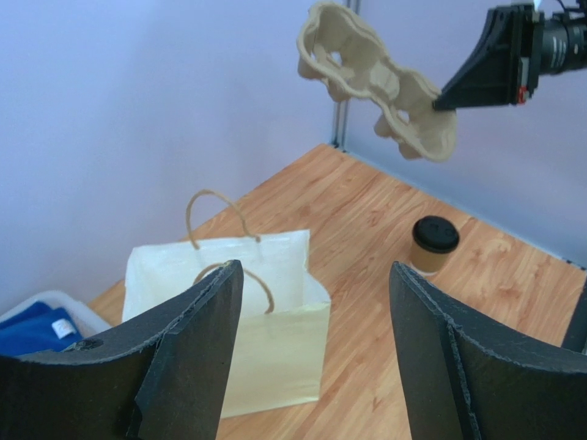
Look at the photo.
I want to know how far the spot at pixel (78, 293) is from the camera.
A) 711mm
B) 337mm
A) 711mm
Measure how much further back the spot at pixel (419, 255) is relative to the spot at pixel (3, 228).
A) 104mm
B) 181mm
B) 181mm
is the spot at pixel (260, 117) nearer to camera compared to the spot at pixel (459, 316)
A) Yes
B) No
B) No
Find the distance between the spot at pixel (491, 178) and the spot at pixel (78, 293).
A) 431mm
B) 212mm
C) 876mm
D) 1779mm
C) 876mm
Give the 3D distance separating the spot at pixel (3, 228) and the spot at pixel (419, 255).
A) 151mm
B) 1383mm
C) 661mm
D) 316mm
C) 661mm
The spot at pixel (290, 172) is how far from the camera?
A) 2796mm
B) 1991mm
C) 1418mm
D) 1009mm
D) 1009mm
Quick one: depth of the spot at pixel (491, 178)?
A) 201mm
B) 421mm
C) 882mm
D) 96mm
C) 882mm
